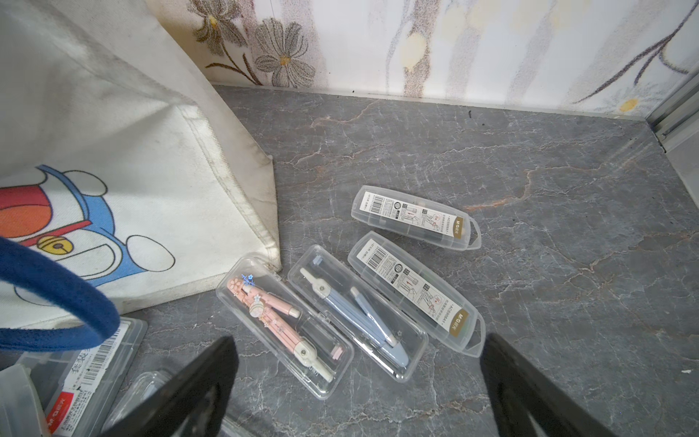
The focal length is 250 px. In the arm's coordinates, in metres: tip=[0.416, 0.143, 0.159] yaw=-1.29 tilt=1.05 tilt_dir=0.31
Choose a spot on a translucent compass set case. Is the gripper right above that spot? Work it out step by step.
Translucent compass set case: pixel (387, 305)
Going straight down, the gripper lands at: (362, 372)
Gap right in the picture ≈ 0.023 m
Gap up in the picture ≈ 0.050 m
Picture right, in the arm's axes = (cos(yaw), sin(yaw)) = (cos(-1.29), sin(-1.29)) = (0.277, -0.961)
Picture up, in the arm's axes = (-sin(yaw), cos(yaw)) = (0.961, 0.277)
Move = gap right * picture right + gap up * picture up = 0.023 * (0.277, -0.961) + 0.050 * (0.961, 0.277) = (0.054, -0.008) m
Goal = tip + move = (0.416, 0.143) + (0.054, -0.008) = (0.470, 0.135) m
Length of the move = sqrt(0.054^2 + (-0.008)^2) = 0.055 m
Lined up (within 0.02 m)? 0.055 >= 0.02, so no
